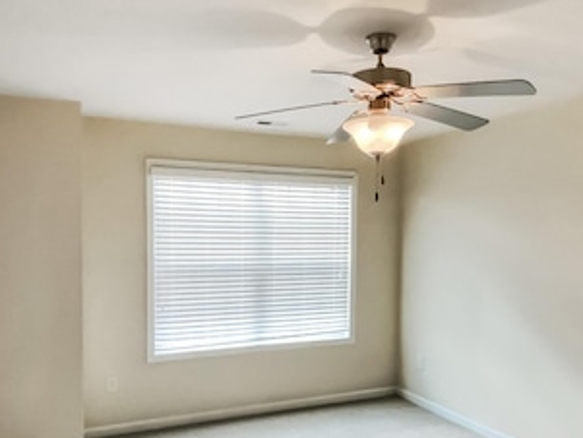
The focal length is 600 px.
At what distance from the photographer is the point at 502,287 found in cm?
437

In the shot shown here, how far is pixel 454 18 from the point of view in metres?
2.53

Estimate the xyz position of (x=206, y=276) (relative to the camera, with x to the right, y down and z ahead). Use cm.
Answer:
(-68, 48, 478)

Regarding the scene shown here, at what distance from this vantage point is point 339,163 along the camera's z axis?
5.34 m

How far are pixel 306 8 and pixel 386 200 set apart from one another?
3.30 m

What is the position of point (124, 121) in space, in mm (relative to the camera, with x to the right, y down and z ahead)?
(-1224, -688, 4539)

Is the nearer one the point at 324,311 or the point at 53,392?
the point at 53,392

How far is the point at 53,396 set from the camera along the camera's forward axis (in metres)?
3.74

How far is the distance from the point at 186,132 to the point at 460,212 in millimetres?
2233

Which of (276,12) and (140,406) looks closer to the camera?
(276,12)

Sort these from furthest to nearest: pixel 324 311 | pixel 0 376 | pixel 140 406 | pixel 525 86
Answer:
pixel 324 311
pixel 140 406
pixel 0 376
pixel 525 86

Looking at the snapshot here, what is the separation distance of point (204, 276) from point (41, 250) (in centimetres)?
137

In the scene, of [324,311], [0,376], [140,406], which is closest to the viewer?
[0,376]

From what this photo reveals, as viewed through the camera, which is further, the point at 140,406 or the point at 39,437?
the point at 140,406

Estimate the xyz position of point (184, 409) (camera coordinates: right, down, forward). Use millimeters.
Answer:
(-856, 1543, 4639)

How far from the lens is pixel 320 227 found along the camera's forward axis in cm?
528

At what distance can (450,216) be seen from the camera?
4.93 metres

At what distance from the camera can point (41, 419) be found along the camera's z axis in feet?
12.1

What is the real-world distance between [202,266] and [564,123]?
9.06 feet

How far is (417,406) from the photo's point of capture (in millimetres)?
5156

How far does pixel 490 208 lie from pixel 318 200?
4.83 ft

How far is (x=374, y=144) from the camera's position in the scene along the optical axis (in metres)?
2.67

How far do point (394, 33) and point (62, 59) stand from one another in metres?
1.59
